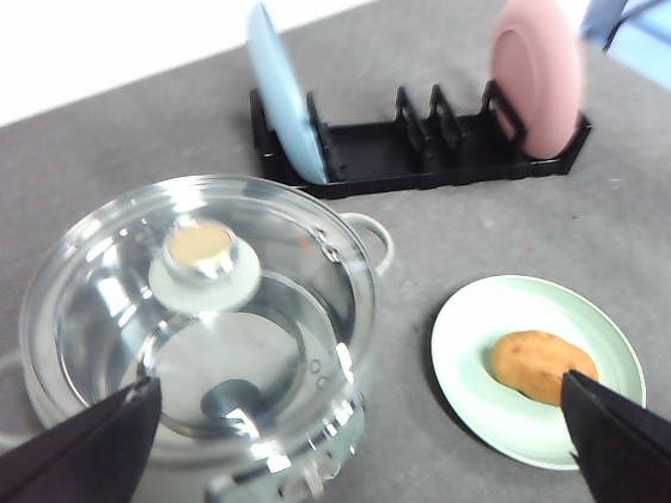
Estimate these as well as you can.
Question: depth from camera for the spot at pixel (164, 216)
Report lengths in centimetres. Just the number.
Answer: 45.5

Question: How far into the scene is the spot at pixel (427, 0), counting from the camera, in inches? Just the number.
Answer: 39.8

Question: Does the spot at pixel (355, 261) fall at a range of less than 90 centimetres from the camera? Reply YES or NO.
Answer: YES

